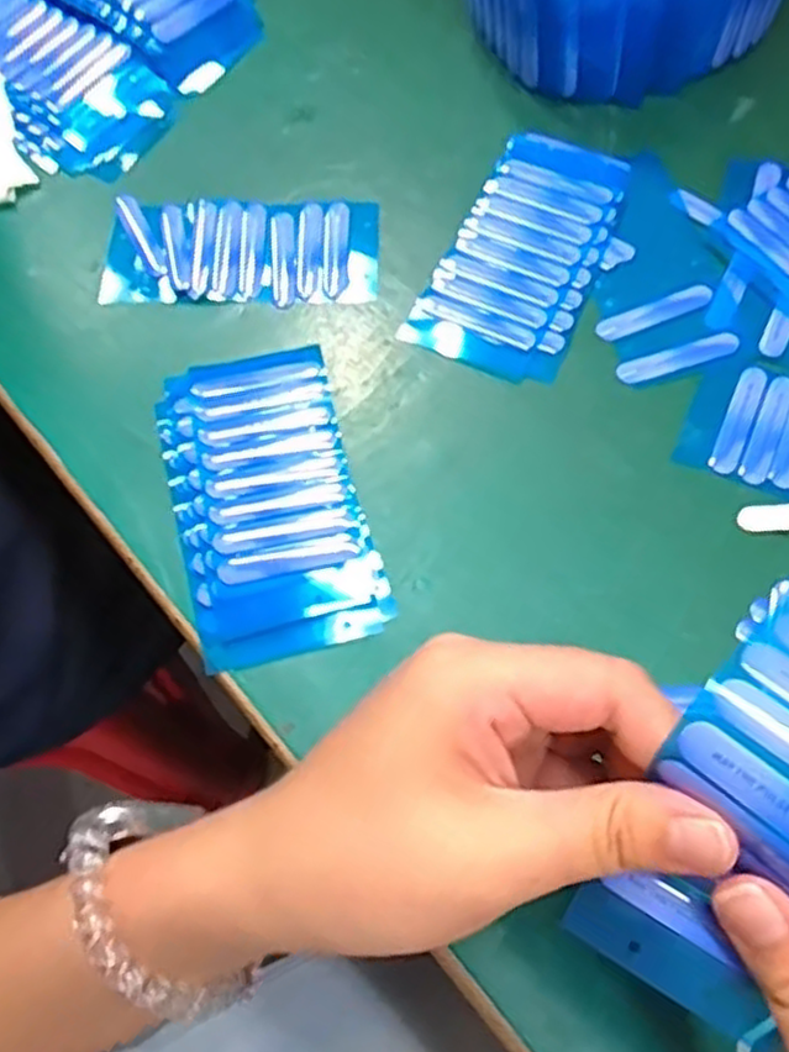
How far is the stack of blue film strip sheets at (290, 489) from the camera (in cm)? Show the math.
Opposite edges: (231, 360), (304, 653)
Physical size ≈ 11.6 cm
Size in pixels = √((304 - 231)² + (653 - 360)²) = 302 px
Focal length ≈ 850 px
Distance from the camera = focal length · physical size / size in pixels = 850 · 11.6 / 302 = 32.6 cm
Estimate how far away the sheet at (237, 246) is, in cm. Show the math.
Opposite edges: (106, 253), (379, 257)
Physical size ≈ 11.9 cm
Size in pixels = √((379 - 106)² + (257 - 253)²) = 273 px
Distance from the camera = focal length · physical size / size in pixels = 850 · 11.9 / 273 = 37.1 cm
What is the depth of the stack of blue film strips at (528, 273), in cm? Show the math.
Opposite edges: (599, 153), (474, 367)
Physical size ≈ 10.7 cm
Size in pixels = √((599 - 474)² + (367 - 153)²) = 248 px
Distance from the camera = focal length · physical size / size in pixels = 850 · 10.7 / 248 = 36.7 cm
